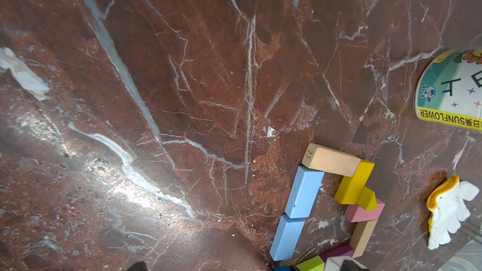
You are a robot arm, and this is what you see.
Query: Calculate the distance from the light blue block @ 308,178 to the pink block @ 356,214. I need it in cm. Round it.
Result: About 12 centimeters.
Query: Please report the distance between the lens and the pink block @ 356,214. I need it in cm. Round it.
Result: About 28 centimeters.
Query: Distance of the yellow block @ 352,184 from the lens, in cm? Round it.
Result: About 25 centimeters.
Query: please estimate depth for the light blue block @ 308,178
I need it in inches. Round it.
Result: About 9 inches.
